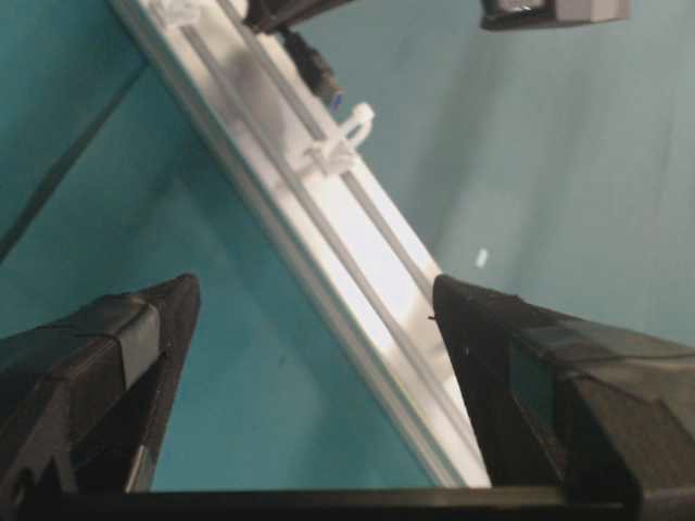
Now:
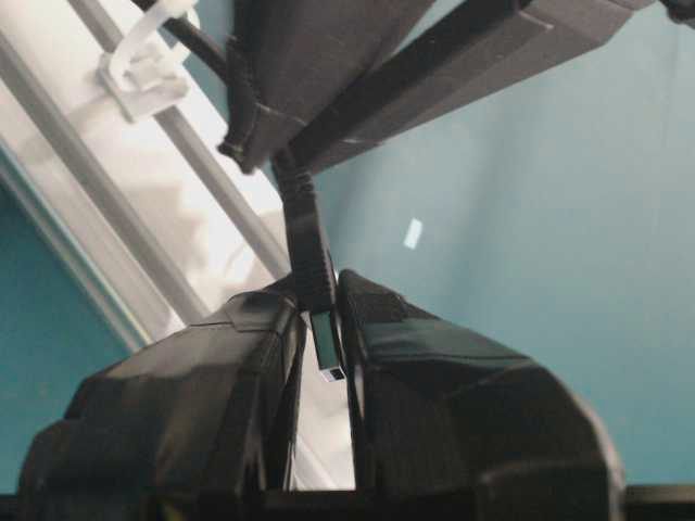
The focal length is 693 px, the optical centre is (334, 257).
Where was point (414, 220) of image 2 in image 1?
[481, 249]
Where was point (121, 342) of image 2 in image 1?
[311, 300]
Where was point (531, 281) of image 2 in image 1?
[559, 296]
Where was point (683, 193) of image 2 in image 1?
[672, 250]
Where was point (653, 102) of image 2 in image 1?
[650, 188]
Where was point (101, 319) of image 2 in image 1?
[300, 287]
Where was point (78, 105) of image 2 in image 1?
[300, 167]
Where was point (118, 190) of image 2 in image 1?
[320, 212]
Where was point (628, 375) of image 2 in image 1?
hidden
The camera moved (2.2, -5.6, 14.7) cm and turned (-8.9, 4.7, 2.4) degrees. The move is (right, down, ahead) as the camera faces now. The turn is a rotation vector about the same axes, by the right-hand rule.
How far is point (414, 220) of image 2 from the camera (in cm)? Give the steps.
Same point in image 1: (481, 249)
Lens distortion: small
Corrected for the turn = (481, 249) rotated by (8.9, -4.7, -2.4) degrees = (421, 136)
Disparity in y = 136 - 220 = -84 px
Pixels from centre = 136 - 257 = -121 px
Depth = (focal length · move down - pixels from centre · move ahead) / disparity = (693 · (-5.6) - (-121) · 14.7) / (-84) = (-3880.8 - (-1778.7)) / (-84) = -2102.1 / (-84) = 25.0 cm
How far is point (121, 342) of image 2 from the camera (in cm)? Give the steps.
Same point in image 1: (311, 300)
Lens distortion: small
Corrected for the turn = (311, 300) rotated by (8.9, -4.7, -2.4) degrees = (253, 194)
Disparity in y = 194 - 342 = -148 px
Pixels from centre = 194 - 257 = -63 px
Depth = (focal length · move down - pixels from centre · move ahead) / disparity = (693 · (-5.6) - (-63) · 14.7) / (-148) = (-3880.8 - (-926.1)) / (-148) = -2954.7 / (-148) = 20.0 cm
